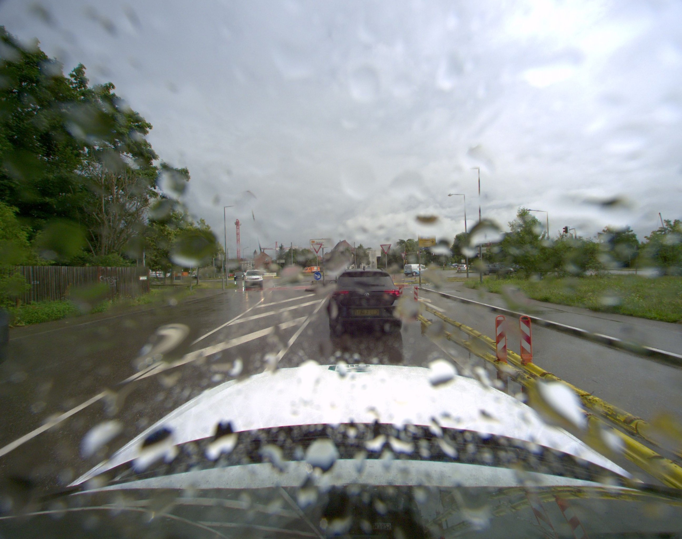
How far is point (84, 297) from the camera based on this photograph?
1137 centimetres

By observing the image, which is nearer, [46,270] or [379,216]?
[46,270]

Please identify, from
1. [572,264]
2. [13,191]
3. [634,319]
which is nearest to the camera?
[634,319]

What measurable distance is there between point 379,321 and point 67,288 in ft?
41.3

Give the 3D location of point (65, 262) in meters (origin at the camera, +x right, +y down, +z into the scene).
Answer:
(-12.48, -0.24, 11.36)

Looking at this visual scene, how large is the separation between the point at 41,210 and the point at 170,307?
8.21 meters

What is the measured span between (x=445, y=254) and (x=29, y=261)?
24.2 metres

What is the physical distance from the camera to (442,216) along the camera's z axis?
71.1 feet

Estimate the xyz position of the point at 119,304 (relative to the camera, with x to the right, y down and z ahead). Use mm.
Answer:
(-11209, 1786, 12623)

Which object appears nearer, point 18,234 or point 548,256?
point 18,234

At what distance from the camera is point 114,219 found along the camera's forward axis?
575 inches

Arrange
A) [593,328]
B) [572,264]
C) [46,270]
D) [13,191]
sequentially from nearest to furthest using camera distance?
1. [593,328]
2. [46,270]
3. [13,191]
4. [572,264]

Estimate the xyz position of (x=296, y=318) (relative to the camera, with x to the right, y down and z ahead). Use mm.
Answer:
(-1549, 1569, 7992)

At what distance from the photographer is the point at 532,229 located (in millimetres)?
20799

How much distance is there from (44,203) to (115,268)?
4171mm

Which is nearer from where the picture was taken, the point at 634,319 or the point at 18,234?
the point at 634,319

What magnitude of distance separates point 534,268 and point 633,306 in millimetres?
15021

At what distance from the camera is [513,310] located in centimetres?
832

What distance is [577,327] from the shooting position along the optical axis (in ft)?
19.2

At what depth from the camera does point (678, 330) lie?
5.15 m

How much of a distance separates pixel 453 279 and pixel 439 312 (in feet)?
67.7

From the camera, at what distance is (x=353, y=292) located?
574 centimetres

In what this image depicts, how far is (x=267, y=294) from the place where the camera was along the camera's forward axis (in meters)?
17.6
